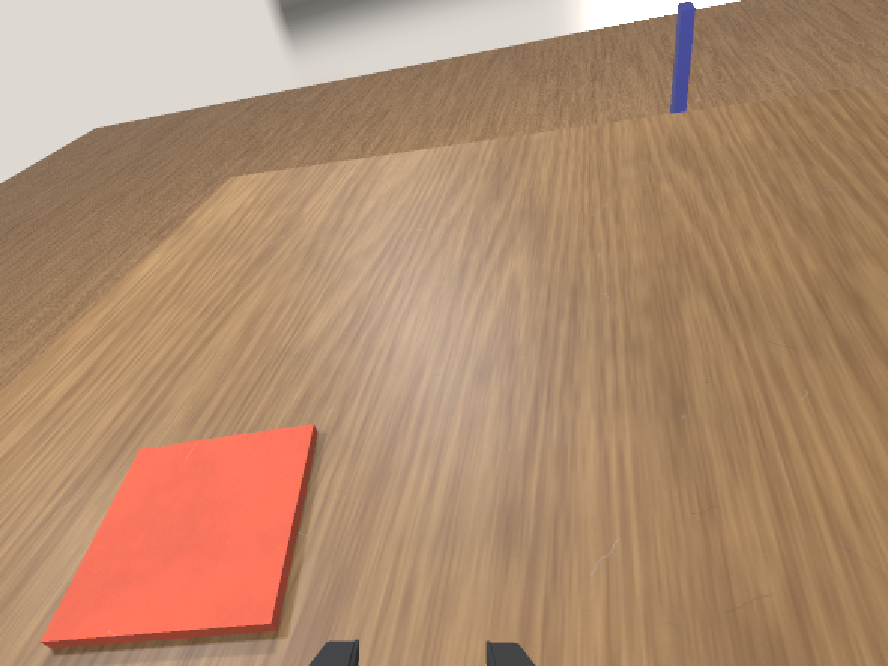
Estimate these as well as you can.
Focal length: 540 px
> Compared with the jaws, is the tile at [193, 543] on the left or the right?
left
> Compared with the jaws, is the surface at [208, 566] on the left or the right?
left
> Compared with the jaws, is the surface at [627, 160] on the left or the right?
right
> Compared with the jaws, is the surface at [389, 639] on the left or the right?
left
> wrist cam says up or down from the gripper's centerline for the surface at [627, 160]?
up
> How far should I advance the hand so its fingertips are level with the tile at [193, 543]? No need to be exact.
12 cm
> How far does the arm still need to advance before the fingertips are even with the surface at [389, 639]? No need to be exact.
7 cm
